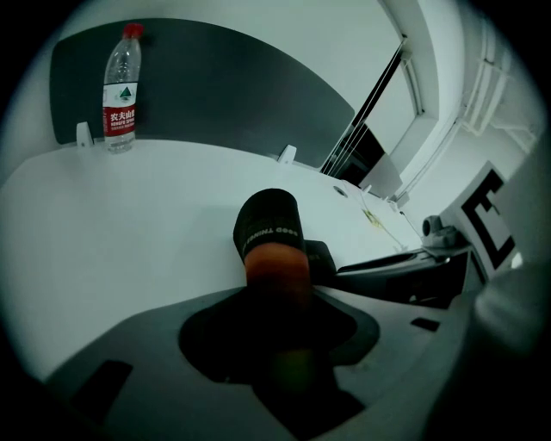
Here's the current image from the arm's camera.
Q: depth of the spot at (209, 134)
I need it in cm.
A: 24.6
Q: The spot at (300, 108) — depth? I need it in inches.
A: 10.3
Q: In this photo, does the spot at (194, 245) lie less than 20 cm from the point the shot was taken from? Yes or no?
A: Yes.
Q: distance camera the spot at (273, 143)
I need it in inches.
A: 12.7
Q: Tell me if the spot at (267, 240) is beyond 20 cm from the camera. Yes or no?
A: No.
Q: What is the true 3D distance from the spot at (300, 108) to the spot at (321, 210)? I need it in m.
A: 0.263
